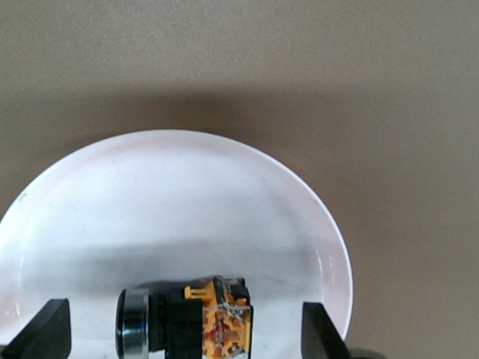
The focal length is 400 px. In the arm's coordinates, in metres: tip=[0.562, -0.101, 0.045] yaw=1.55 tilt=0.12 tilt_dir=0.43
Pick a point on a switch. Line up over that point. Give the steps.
Switch: pixel (182, 324)
Where the gripper would land: (189, 259)
Gap right in the image ≈ -0.004 m
Gap up in the image ≈ -0.021 m
Image right, in the arm's axes = (cos(yaw), sin(yaw)) = (cos(1.55), sin(1.55)) = (0.021, 1.000)
Image up, in the arm's axes = (-sin(yaw), cos(yaw)) = (-1.000, 0.021)
Move = gap right × image right + gap up × image up = -0.004 × (0.021, 1.000) + (-0.021) × (-1.000, 0.021) = (0.021, -0.004) m
Goal = tip + move = (0.562, -0.101) + (0.021, -0.004) = (0.583, -0.105) m
Length of the move = √(0.021² + (-0.004)²) = 0.021 m
Already lined up (within 0.02 m)? 0.021 ≥ 0.02, so no
